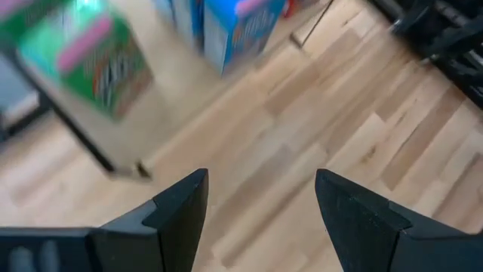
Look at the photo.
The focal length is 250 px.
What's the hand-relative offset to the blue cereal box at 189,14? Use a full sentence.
Your fingertips get to the blue cereal box at 189,14 if you move the hand 6.8 centimeters left, 9.0 centimeters up and 18.7 centimeters forward.
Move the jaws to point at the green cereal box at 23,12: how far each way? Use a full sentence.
Getting the TCP in line with the green cereal box at 23,12 takes 18.3 centimeters left and 8.3 centimeters up.
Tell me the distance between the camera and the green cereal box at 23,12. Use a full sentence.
The picture puts the green cereal box at 23,12 at a depth of 19.0 centimeters.
